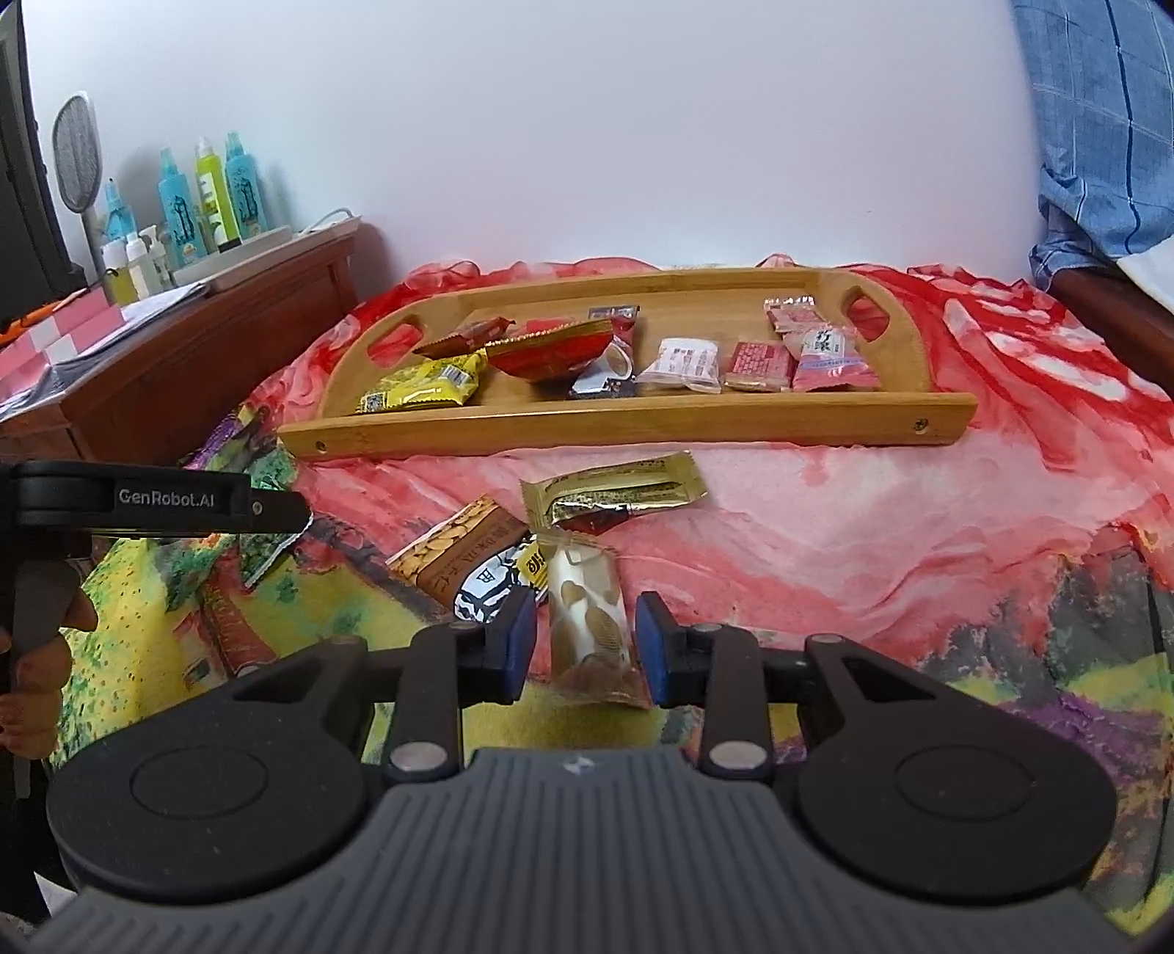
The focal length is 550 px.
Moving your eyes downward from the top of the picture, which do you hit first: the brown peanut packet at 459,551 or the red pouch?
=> The red pouch.
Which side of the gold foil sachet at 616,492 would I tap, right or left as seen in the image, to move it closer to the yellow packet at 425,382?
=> Right.
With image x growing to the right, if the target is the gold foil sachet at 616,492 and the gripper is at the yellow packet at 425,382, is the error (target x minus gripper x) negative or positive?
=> Positive.
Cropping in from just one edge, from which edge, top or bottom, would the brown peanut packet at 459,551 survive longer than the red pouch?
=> Top.
